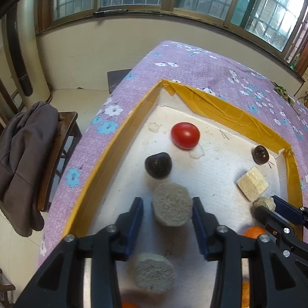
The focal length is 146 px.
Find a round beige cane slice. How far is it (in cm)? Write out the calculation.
Location: (172, 205)
Opposite edges: (152, 203), (192, 205)
Span in pixels = sqrt((192 - 152)^2 + (205 - 203)^2) = 40 px
Physical span: about 2.9 cm
Depth = focal length * physical span / span in pixels = 146 * 2.9 / 40 = 10.6 cm
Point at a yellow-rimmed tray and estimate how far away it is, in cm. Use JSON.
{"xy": [230, 113], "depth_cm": 17.8}
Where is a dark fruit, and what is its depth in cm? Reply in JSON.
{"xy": [158, 164], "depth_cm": 13.0}
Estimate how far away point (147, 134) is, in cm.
16.6
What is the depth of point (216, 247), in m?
0.066
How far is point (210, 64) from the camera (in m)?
0.321
